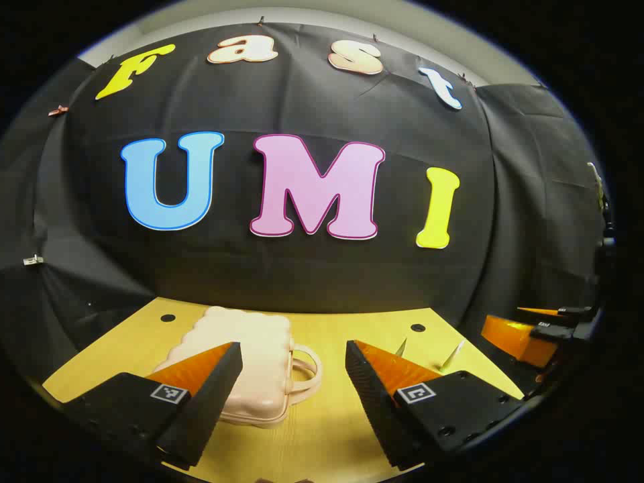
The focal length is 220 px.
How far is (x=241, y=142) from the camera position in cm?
48.2

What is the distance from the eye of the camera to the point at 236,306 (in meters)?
0.644

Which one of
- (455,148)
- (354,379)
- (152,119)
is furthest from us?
(455,148)

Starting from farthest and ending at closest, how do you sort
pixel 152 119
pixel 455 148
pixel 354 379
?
1. pixel 455 148
2. pixel 152 119
3. pixel 354 379

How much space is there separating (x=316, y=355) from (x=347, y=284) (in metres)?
0.310

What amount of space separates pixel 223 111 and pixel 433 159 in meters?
0.637

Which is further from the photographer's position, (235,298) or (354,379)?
(235,298)

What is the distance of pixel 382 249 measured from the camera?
24.94 inches

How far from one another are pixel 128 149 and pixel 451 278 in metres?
1.231

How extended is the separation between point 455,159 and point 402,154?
218mm

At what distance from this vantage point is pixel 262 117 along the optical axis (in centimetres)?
47.1

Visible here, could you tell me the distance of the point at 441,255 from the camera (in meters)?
0.664

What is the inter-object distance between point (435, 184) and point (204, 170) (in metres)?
0.675

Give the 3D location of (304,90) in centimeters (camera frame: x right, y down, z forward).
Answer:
(-3.0, -49.1, 47.2)

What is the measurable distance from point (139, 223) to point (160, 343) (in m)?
0.417

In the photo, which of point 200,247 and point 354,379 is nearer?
point 354,379

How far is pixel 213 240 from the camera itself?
55.1 centimetres

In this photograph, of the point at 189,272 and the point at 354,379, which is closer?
the point at 354,379

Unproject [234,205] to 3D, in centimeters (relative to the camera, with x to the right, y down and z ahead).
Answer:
(-23.0, -11.0, 52.9)

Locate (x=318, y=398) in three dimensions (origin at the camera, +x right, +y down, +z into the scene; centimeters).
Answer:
(0.7, 37.3, 33.6)

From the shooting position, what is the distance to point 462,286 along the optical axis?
2.393 feet

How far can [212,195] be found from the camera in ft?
1.669

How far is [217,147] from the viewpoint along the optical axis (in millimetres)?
472
